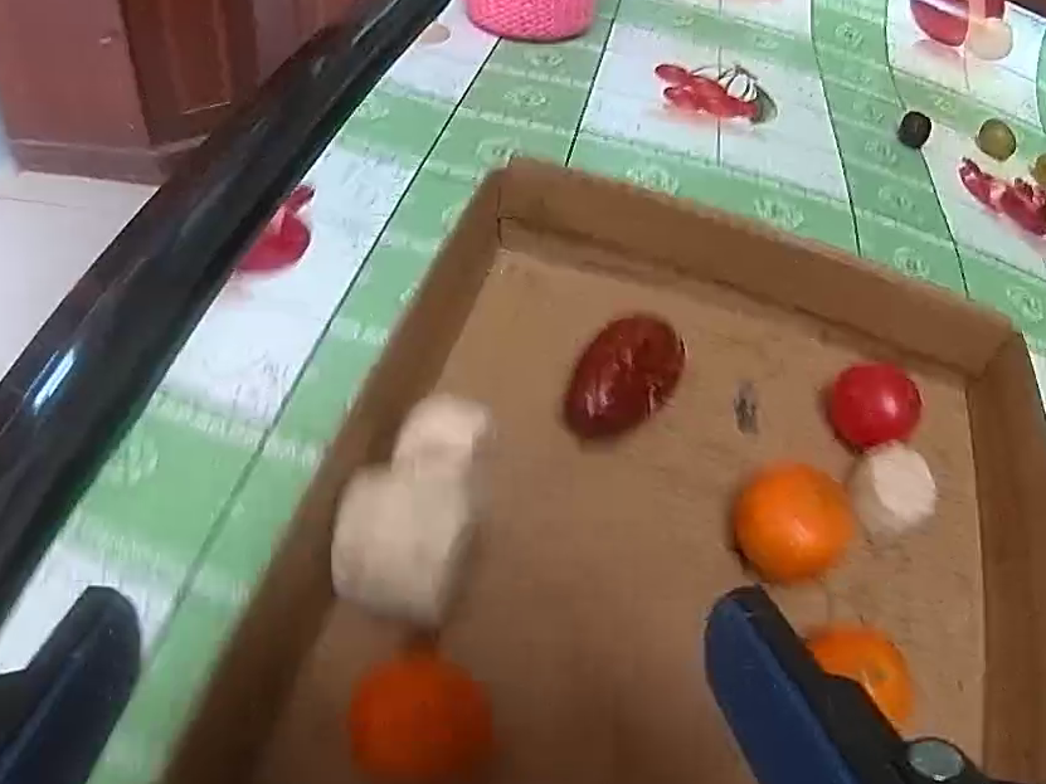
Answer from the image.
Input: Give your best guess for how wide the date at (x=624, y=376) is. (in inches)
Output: 1.1 inches
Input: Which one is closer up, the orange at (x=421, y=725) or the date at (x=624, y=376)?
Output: the orange
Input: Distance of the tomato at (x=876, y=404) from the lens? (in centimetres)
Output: 20.7 centimetres
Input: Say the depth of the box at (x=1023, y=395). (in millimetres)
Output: 203 millimetres
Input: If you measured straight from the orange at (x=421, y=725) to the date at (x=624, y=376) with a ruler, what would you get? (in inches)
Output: 4.4 inches
